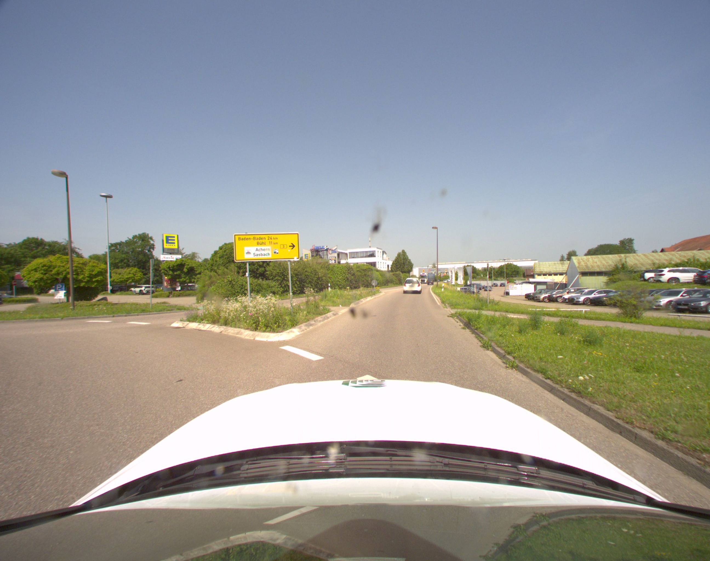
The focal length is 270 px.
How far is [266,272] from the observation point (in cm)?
2617

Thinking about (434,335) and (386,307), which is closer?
(434,335)

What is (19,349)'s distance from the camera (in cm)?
678

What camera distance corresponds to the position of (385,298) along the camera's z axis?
64.6ft

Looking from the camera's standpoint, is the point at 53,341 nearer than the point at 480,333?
No

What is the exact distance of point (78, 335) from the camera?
27.9 ft

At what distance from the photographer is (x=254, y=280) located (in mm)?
22727

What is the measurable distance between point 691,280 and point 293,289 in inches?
1430

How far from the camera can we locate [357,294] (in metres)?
18.8

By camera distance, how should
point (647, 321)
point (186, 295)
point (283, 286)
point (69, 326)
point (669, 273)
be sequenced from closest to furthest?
point (647, 321), point (69, 326), point (283, 286), point (669, 273), point (186, 295)

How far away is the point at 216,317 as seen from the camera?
1019 cm

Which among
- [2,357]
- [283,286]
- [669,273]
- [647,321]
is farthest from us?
[669,273]

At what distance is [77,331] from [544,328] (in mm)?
15329

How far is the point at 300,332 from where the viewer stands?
8065mm

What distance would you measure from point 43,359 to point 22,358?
0.76 metres

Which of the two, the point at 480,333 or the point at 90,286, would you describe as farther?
the point at 90,286

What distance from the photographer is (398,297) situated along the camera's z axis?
19789 mm

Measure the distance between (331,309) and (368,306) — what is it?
2.86m

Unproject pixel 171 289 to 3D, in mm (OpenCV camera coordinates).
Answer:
(-25689, 1425, 36190)

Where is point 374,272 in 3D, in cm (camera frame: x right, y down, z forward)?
(231, -112, 4404)

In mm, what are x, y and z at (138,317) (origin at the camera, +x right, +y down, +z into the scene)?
(-11113, 1930, 13337)

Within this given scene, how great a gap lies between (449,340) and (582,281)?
55966 millimetres

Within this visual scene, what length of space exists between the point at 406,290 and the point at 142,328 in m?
20.8
